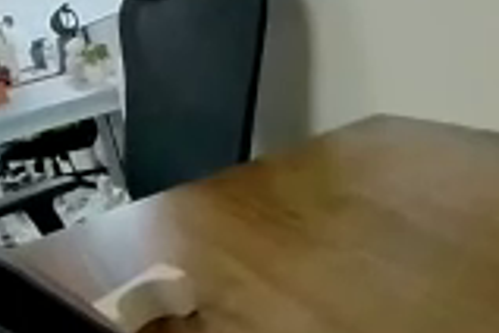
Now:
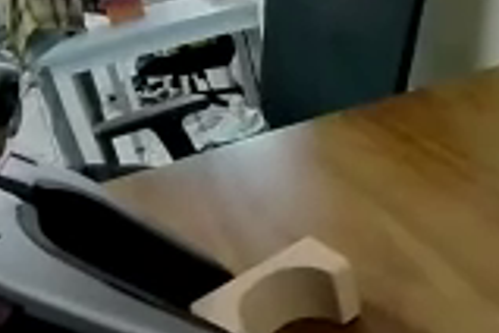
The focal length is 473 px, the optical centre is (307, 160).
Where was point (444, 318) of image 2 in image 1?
[251, 304]
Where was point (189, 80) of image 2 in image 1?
[53, 163]
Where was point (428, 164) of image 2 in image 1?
[250, 215]
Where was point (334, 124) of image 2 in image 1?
[188, 191]
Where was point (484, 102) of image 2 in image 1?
[311, 165]
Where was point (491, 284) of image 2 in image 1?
[283, 282]
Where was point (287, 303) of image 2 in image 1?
[150, 305]
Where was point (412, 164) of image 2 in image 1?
[239, 216]
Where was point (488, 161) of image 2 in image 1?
[292, 208]
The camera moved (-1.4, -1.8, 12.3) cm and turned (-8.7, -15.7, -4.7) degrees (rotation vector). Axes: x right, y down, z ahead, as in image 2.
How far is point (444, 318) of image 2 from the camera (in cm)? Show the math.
Same point in image 1: (251, 304)
Lens distortion: too large to triangulate
Estimated depth: about 18.6 cm
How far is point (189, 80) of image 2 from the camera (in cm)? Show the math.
Same point in image 1: (53, 163)
Lens distortion: too large to triangulate
Estimated depth: about 288.6 cm
